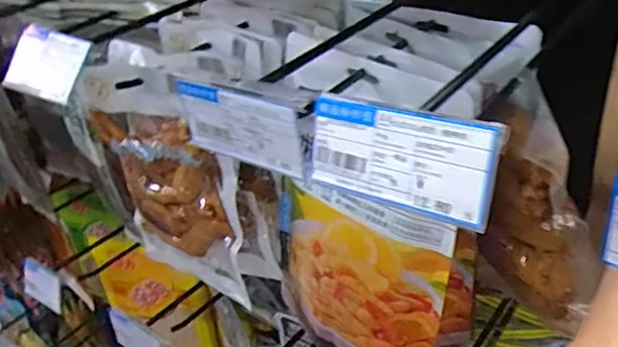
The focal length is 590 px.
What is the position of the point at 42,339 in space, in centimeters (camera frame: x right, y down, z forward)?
(-54.8, 34.2, 122.2)

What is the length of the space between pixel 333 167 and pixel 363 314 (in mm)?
202

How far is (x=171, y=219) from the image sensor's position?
0.51 meters

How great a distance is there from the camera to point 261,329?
93.1 centimetres

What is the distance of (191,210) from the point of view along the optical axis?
0.49 meters

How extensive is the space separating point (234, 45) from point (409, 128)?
0.26 meters

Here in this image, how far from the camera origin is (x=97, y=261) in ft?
2.48

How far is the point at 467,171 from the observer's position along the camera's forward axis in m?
0.22

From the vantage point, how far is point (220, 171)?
44.5 cm

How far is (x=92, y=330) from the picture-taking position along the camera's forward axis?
3.474 feet

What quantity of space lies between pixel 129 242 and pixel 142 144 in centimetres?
30.2

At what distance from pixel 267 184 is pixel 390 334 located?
0.540ft

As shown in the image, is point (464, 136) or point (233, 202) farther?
point (233, 202)

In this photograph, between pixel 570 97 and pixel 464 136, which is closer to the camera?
pixel 464 136

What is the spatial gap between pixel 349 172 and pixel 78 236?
2.668 ft

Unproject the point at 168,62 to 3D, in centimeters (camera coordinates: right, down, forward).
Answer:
(-11.0, -8.7, 46.1)

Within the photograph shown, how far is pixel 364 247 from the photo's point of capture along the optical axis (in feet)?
1.35

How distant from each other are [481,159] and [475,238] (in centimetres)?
18.7

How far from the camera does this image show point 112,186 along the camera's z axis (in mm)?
586

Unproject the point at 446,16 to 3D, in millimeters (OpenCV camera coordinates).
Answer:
(105, -119, 450)

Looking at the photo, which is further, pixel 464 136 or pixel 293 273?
pixel 293 273

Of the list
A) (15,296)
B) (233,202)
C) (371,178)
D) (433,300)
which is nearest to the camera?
(371,178)

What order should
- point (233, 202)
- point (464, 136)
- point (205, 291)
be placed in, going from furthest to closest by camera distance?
point (205, 291)
point (233, 202)
point (464, 136)
